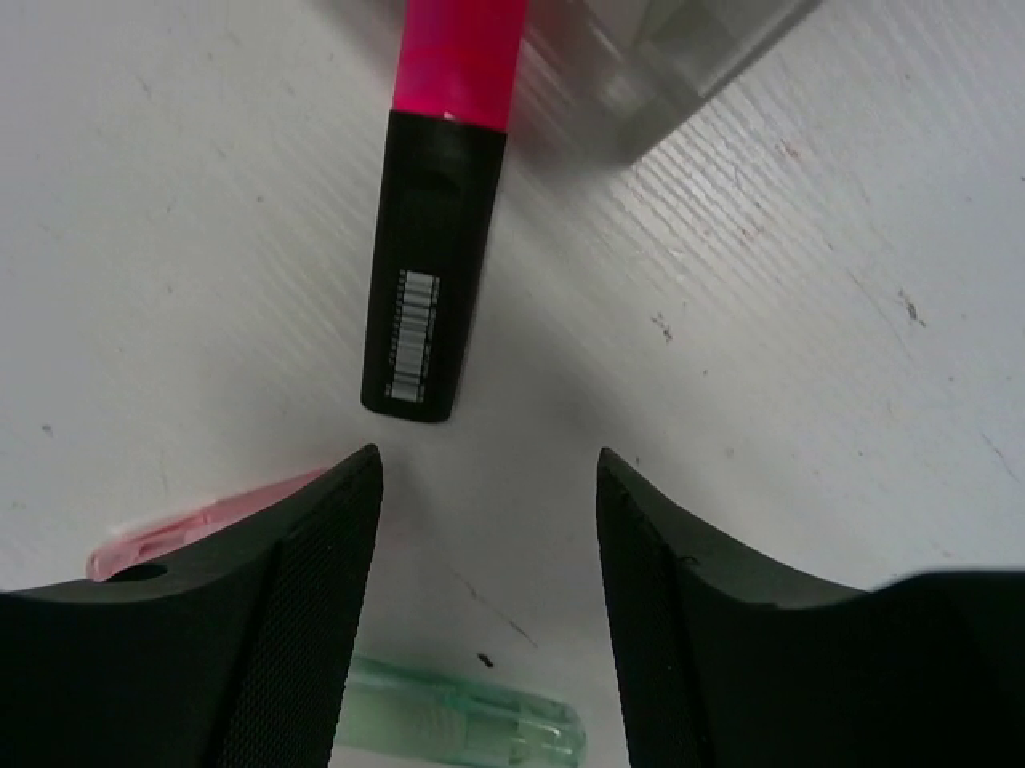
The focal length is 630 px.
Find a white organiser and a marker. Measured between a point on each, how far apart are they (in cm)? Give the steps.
White organiser: pixel (689, 48), depth ≈ 14.5 cm
Marker: pixel (436, 272), depth ≈ 14.9 cm
Offset across the image ≈ 7.9 cm
Depth offset = 14.9 − 14.5 = 0.4 cm
Total distance = √(offset across the image² + depth offset²) = √(7.9² + 0.4²) = 7.9 cm
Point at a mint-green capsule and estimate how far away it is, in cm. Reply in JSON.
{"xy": [465, 728], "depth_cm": 18.5}
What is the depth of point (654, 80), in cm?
14.7
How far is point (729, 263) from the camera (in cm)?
15.7
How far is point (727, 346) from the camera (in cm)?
16.2
